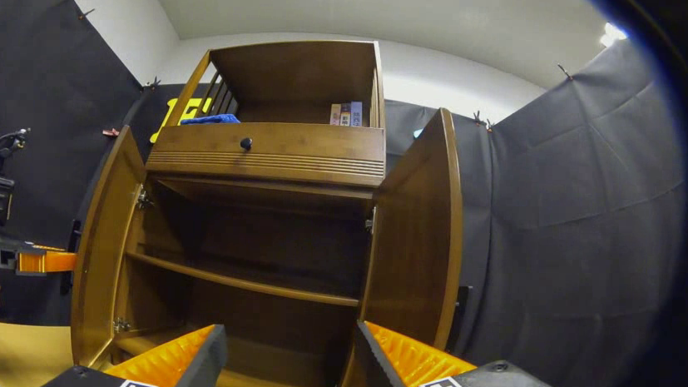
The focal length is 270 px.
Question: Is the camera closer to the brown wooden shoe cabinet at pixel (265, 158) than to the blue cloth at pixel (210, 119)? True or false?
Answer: True.

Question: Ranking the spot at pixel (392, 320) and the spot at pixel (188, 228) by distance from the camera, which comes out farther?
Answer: The spot at pixel (188, 228).

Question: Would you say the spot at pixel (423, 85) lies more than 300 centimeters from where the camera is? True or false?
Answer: False.

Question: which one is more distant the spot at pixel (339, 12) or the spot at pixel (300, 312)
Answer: The spot at pixel (339, 12).

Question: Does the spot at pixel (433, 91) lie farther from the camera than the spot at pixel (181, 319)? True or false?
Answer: True.

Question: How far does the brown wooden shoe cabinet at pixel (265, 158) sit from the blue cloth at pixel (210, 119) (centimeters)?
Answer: 25.7 centimeters.

